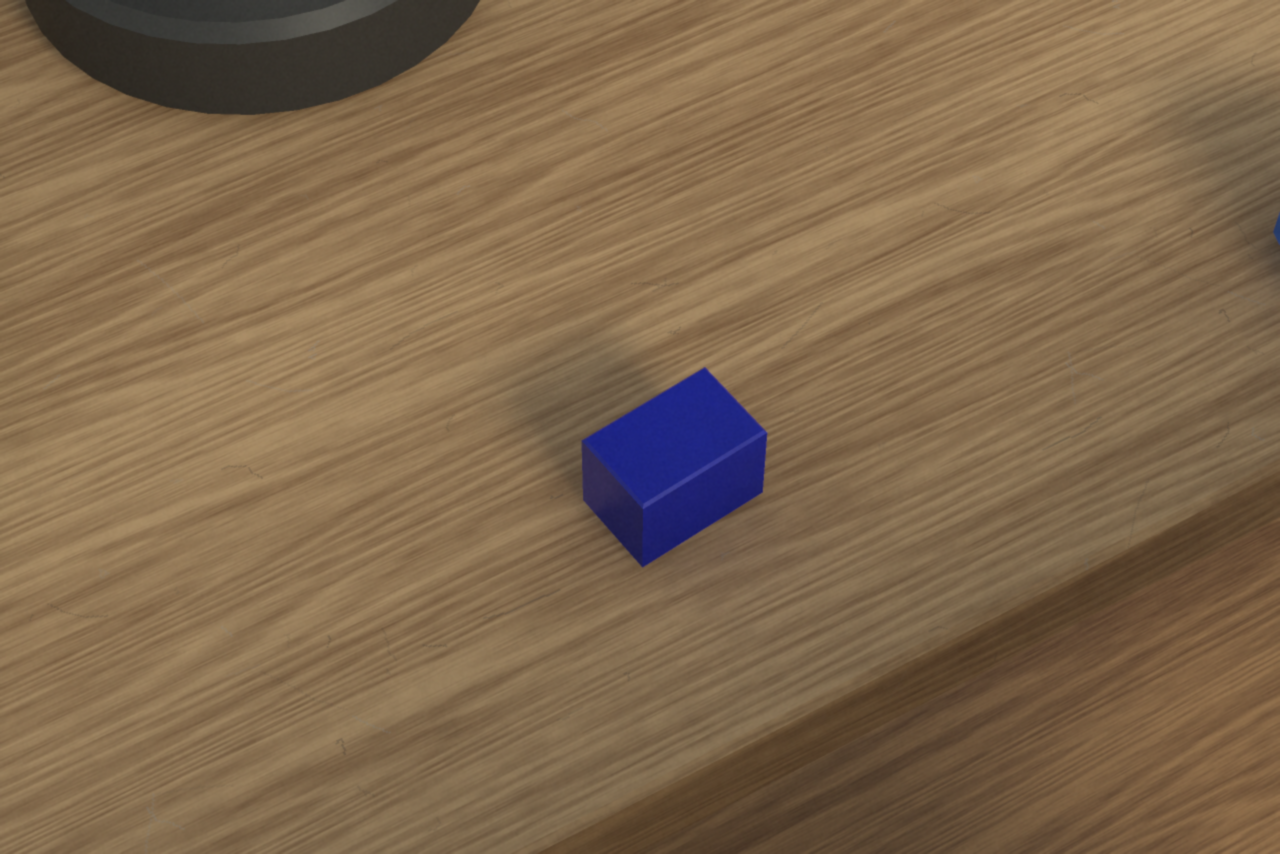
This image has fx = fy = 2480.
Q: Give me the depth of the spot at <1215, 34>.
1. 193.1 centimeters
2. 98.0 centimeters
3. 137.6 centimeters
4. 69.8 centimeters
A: 4
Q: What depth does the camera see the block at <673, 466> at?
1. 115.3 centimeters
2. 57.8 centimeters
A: 2
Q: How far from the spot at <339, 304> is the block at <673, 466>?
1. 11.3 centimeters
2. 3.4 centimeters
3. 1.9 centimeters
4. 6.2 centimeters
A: 1
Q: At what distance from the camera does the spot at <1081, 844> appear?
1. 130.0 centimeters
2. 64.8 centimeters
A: 1
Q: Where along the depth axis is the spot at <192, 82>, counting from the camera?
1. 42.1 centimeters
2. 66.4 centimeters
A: 2
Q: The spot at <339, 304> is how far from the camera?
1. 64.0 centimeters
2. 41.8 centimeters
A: 1
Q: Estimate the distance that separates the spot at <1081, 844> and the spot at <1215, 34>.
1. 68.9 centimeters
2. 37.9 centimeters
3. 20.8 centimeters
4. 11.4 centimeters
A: 1
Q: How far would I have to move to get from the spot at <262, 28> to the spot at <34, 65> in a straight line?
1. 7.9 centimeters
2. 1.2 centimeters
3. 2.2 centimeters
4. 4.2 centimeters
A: 1
